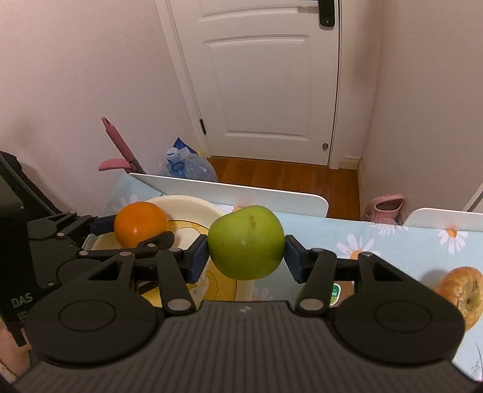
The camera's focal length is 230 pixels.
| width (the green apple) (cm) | 4.4 |
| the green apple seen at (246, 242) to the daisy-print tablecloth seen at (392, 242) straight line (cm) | 19.6 |
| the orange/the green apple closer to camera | green apple |
